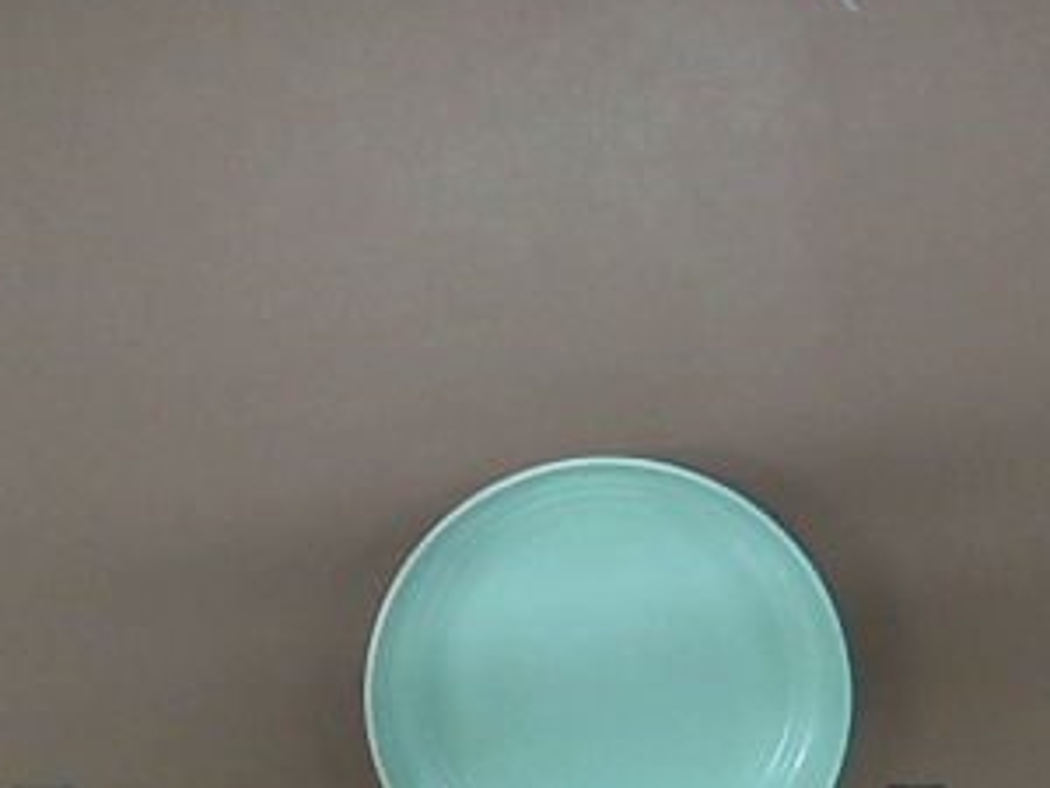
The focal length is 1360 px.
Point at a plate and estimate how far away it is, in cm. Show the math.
Position in the image: (610, 702)
Edges: (365, 696), (848, 696)
Span in pixels = 848 - 365 = 483 px
Actual span ≈ 19.7 cm
Depth = focal length · actual span / span in pixels = 1360 · 19.7 / 483 = 55.5 cm
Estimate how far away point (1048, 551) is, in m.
0.571
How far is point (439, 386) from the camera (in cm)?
57.5
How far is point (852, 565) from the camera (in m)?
0.573
